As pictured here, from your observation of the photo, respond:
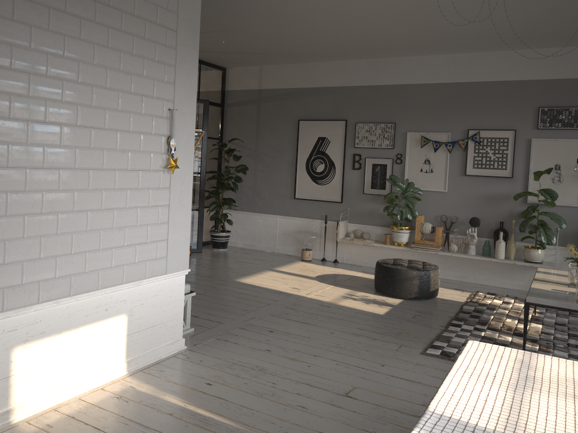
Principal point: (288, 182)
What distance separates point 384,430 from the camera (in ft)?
8.83

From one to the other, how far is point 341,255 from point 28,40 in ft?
18.6

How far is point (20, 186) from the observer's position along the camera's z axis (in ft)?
8.24

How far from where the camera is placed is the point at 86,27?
9.15 feet

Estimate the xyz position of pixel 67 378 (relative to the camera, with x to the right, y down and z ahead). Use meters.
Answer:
(-1.27, 1.12, 2.86)

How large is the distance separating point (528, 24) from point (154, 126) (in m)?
4.08

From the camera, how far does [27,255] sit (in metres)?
2.57

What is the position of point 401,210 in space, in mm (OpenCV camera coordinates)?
(1572, 388, 7006)

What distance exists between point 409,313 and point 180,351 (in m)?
2.39

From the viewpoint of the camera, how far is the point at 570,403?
1.38 meters

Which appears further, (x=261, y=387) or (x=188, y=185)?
(x=188, y=185)

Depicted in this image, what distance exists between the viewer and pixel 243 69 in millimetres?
8316

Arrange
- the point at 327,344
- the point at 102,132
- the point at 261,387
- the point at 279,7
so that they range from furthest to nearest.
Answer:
the point at 279,7, the point at 327,344, the point at 261,387, the point at 102,132

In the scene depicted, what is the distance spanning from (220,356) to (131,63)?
2112 mm

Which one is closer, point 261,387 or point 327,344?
point 261,387

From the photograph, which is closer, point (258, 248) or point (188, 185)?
point (188, 185)

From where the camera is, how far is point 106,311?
10.1 feet

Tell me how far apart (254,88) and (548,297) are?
18.5 feet

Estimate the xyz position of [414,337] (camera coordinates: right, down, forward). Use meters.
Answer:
(1.06, 1.32, 4.23)

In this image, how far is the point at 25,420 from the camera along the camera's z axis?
2592mm

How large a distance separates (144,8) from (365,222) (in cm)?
489

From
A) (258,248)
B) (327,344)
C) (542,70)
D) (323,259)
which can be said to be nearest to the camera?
(327,344)

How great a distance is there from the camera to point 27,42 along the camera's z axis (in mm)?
2501
